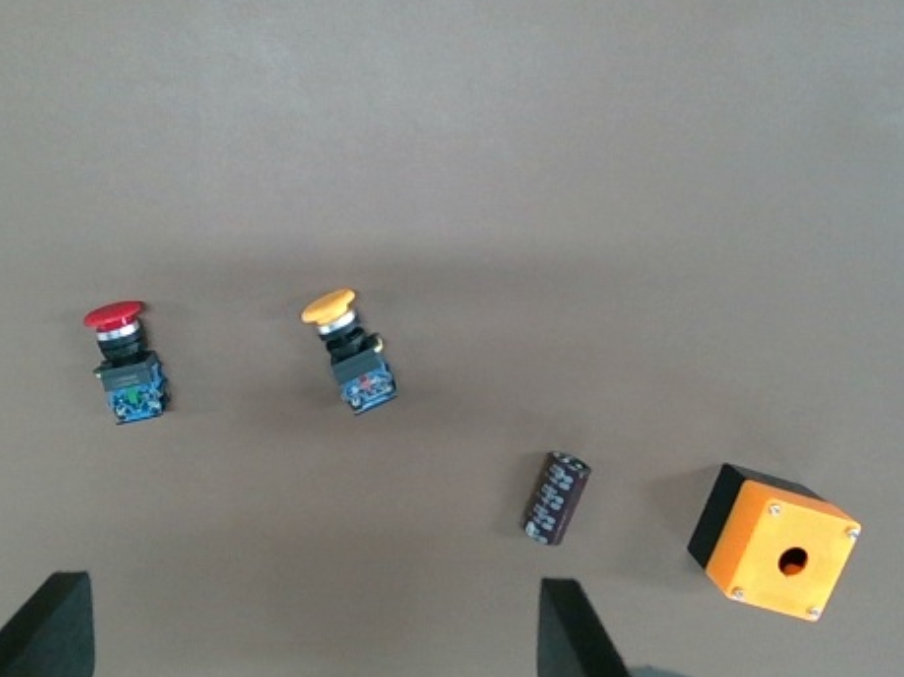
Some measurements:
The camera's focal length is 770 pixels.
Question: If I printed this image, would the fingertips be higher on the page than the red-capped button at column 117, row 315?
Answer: No.

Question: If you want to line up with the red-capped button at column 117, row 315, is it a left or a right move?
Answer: I'd say left.

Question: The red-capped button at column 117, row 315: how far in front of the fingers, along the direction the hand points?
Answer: Something like 13.4 in.

